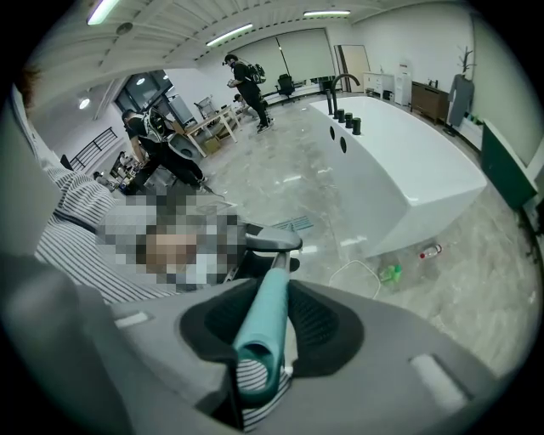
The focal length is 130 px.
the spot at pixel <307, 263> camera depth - 84.0 cm
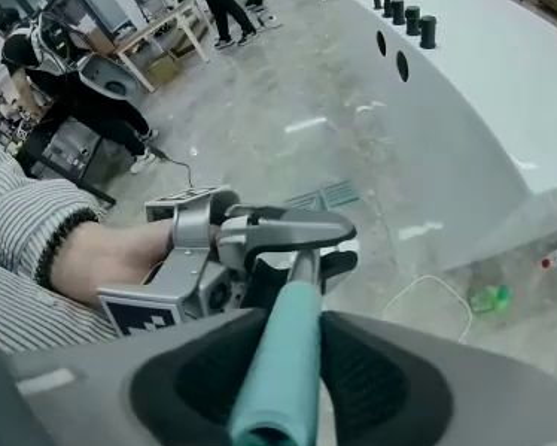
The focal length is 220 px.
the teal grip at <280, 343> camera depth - 10.0 cm
